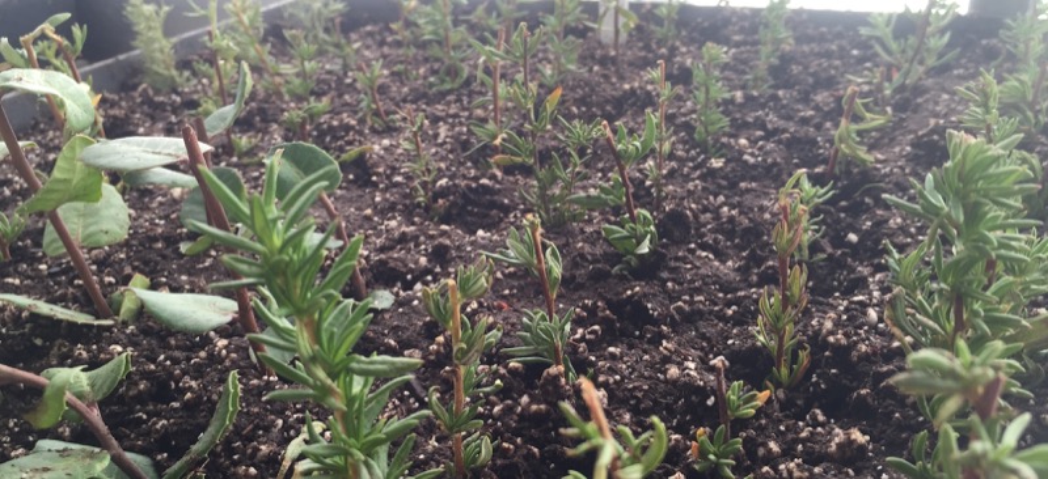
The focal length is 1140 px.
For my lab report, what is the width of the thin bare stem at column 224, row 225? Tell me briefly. Approximately 4 millimeters.
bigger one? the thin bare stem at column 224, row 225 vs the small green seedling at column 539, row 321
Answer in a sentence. It's the thin bare stem.
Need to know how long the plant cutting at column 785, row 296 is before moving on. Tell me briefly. 60 millimeters.
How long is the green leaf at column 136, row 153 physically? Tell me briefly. 37 millimeters.
